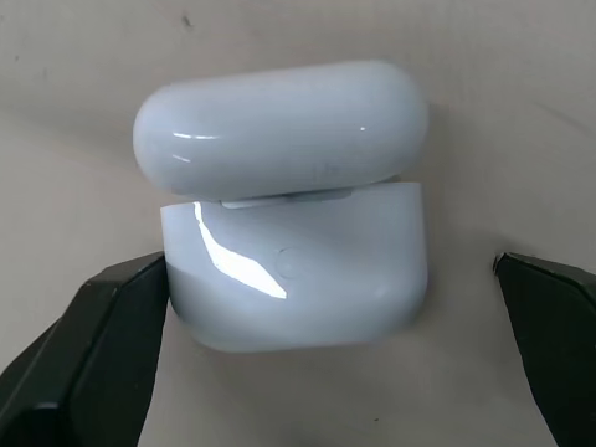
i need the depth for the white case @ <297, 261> about 3.3 inches
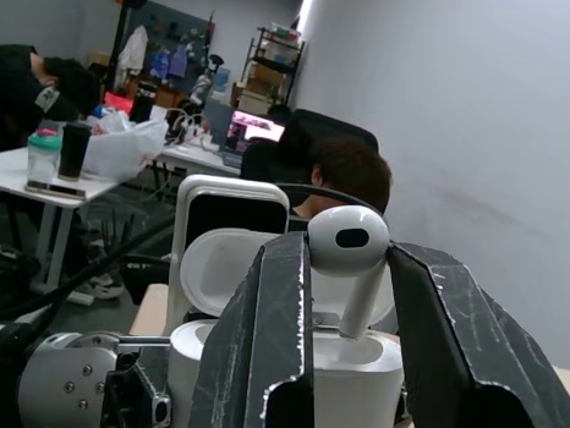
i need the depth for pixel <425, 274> about 3.0 inches
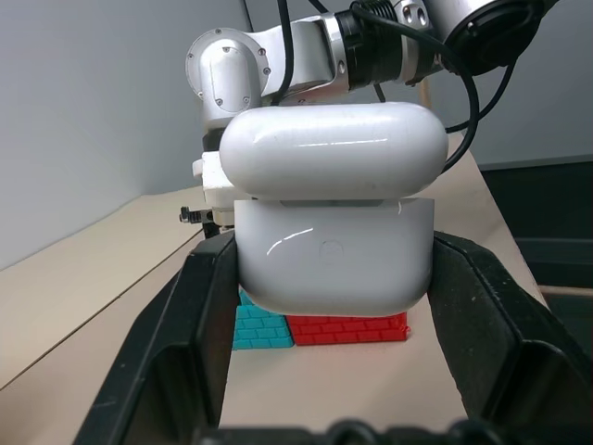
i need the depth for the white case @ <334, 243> about 3.5 inches
